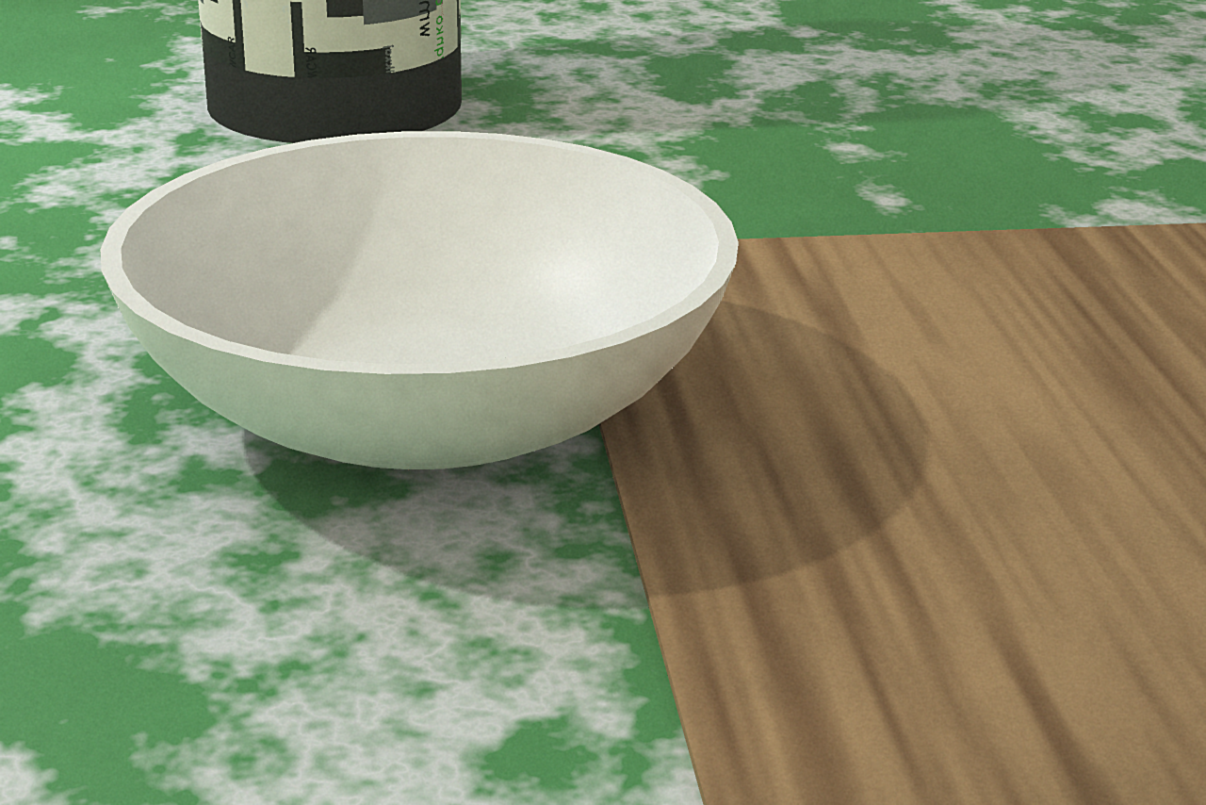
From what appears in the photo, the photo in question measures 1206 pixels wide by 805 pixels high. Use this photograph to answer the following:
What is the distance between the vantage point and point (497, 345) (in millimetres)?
322

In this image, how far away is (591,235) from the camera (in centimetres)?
33.2

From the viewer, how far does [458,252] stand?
0.338m

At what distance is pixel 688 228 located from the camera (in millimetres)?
314

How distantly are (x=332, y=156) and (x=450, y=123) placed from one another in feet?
0.345

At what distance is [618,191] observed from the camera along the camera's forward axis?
1.081 ft

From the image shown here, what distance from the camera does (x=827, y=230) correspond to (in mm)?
384

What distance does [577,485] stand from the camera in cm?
29.1

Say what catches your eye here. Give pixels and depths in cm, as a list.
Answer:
- bowl [420,290]: 33.5 cm

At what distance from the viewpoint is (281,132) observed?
42.4 centimetres

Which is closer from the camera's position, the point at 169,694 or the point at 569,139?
the point at 169,694

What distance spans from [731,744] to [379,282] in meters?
0.131

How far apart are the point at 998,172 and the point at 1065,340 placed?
8.7 cm

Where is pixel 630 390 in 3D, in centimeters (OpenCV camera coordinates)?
(0.4, -0.2, 27.7)

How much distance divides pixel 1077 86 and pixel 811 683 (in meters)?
0.266

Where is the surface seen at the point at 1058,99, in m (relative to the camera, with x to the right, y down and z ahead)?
(0.108, -0.072, 0.460)

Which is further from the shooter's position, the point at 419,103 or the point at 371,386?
the point at 419,103

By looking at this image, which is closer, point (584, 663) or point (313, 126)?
point (584, 663)
